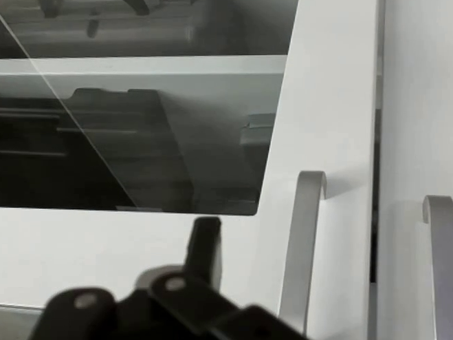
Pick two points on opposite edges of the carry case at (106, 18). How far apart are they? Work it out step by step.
Actual span ≈ 31.0 cm
Opposite edges: (4, 19), (240, 17)
Apparent span = √((240 − 4)² + (19 − 17)²) = 236 px
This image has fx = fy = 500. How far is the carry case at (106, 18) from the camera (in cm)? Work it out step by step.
Depth = focal length × actual span ÷ apparent span = 500 × 31.0 ÷ 236 = 65.7 cm
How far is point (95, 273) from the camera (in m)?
0.291
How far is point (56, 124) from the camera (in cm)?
50.6
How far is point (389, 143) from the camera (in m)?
0.331
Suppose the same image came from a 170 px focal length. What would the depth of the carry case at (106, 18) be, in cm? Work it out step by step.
Depth = focal length × actual span ÷ apparent span = 170 × 31.0 ÷ 236 = 22.3 cm
